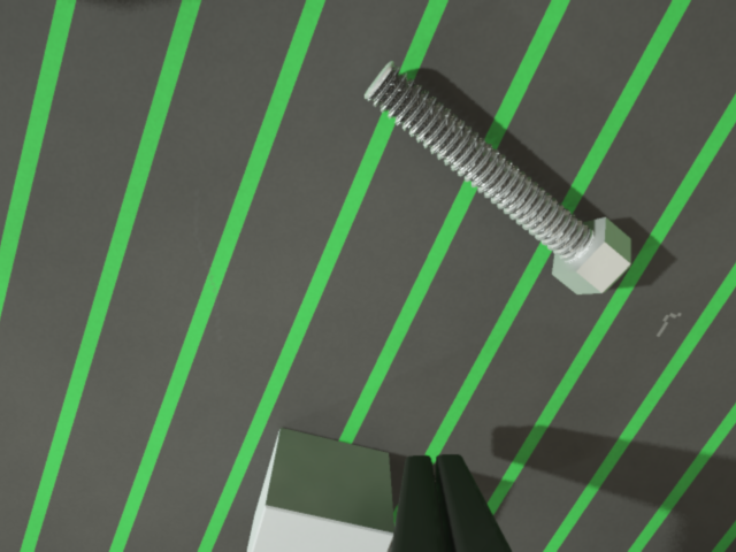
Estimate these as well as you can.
the bolt at pixel [574, 242] observed depth ... 112 mm
depth at the cube at pixel [323, 498] ... 120 mm
lens-to-spot at pixel [94, 319] distance ... 127 mm
distance from camera to the spot at pixel [132, 50] ... 109 mm
depth order the spot at pixel [603, 191] vs the spot at pixel [590, 480] - farther ... the spot at pixel [590, 480]
which nearer the spot at pixel [84, 457] or the spot at pixel [483, 98] ... the spot at pixel [483, 98]
the spot at pixel [431, 252] range from camera ... 123 mm
